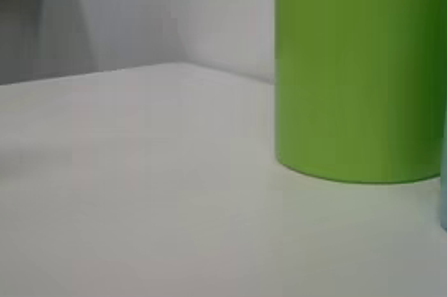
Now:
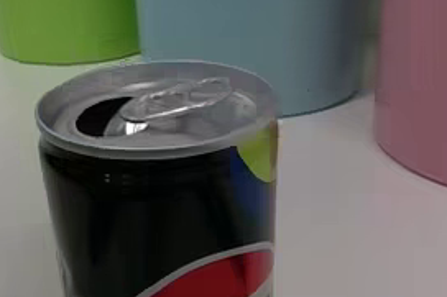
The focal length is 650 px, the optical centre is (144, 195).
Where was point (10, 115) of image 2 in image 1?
[296, 230]
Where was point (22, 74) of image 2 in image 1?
[301, 186]
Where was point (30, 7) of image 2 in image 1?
[319, 123]
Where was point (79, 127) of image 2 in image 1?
out of view
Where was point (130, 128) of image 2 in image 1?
out of view
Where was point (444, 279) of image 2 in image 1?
out of view
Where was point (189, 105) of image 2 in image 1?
out of view
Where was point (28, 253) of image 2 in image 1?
out of view
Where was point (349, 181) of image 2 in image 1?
out of view
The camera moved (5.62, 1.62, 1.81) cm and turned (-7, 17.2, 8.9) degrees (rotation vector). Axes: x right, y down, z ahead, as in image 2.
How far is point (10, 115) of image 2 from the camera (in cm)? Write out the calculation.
Match in image 1: (296, 230)
Lens distortion: small
Without the rotation = (296, 230) rotated by (7, -17.2, -8.9) degrees = (96, 142)
Shift in x = 96 - 10 = 86 px
Pixels from centre = 96 - 144 = -48 px
Depth = (focal length * move right - pixels from centre * move ahead) / shift = (650 * 5.62 - (-48) * 1.81) / 86 = (3653 - (-86.88)) / 86 = 3739.88 / 86 = 43.5 cm
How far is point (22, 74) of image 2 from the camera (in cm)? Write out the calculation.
Match in image 1: (301, 186)
Lens distortion: small
Without the rotation = (301, 186) rotated by (7, -17.2, -8.9) degrees = (95, 98)
Shift in x = 95 - 22 = 73 px
Pixels from centre = 95 - 144 = -49 px
Depth = (focal length * move right - pixels from centre * move ahead) / shift = (650 * 5.62 - (-49) * 1.81) / 73 = (3653 - (-88.69)) / 73 = 3741.69 / 73 = 51.3 cm
